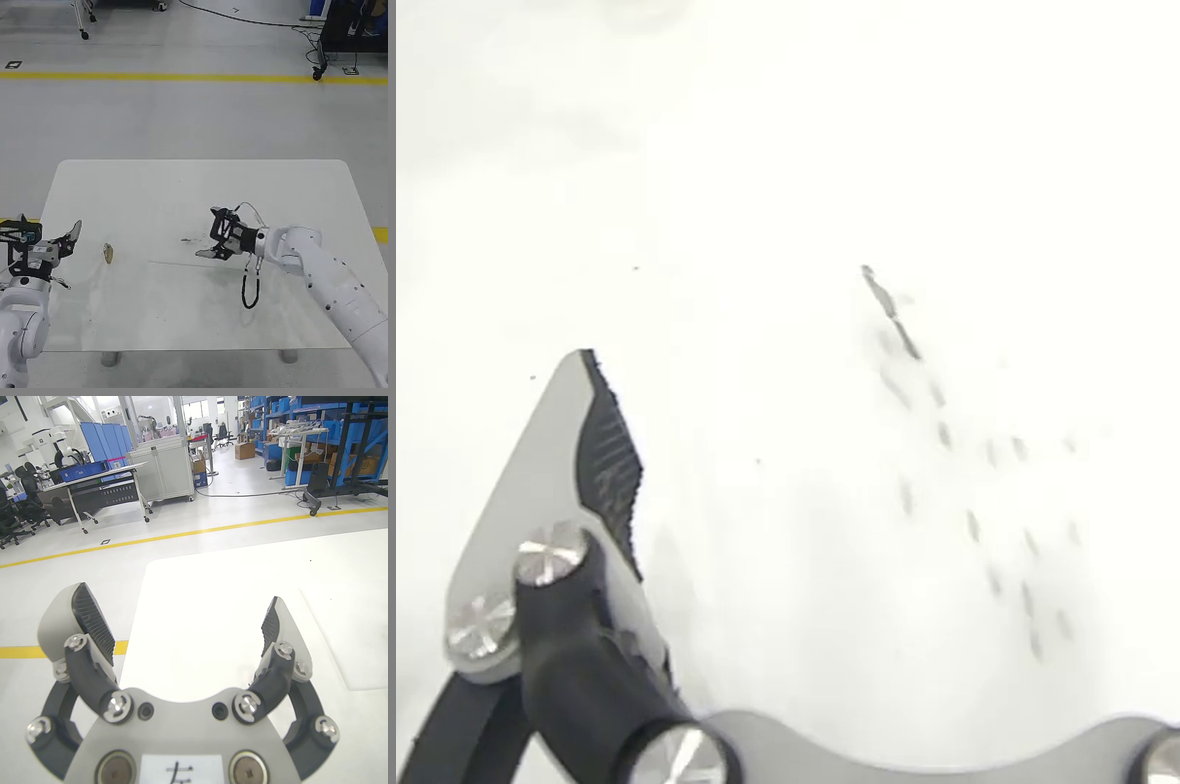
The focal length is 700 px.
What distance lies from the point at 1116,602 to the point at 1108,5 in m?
0.253

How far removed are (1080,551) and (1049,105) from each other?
0.568 ft

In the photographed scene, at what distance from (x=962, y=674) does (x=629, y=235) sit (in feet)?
0.582

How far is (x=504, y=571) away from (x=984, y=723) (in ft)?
0.474

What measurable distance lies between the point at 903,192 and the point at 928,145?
2.5 centimetres

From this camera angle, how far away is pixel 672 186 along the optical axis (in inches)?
10.24

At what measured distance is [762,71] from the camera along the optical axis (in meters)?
0.278

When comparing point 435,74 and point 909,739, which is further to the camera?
point 435,74

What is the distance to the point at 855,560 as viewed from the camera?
0.680ft

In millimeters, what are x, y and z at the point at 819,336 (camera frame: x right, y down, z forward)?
(9, -19, 232)

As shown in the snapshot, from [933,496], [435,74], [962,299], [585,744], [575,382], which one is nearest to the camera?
[585,744]

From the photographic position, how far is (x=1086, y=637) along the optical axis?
0.194 metres

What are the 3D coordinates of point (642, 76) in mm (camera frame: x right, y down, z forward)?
(-60, -127, 282)

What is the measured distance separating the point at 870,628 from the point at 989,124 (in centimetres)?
18.8

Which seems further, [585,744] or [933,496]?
[933,496]

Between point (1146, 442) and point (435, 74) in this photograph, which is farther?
point (435, 74)

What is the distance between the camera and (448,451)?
0.231 m

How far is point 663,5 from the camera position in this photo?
297 millimetres

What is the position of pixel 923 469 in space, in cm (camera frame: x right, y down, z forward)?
(3.9, 2.3, 21.4)

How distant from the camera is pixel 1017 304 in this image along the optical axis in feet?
0.760

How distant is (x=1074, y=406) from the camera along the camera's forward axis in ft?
0.715

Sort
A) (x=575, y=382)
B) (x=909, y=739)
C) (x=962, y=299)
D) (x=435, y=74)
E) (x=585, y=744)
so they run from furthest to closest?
(x=435, y=74) → (x=962, y=299) → (x=909, y=739) → (x=575, y=382) → (x=585, y=744)

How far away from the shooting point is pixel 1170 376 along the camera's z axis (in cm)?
21.9
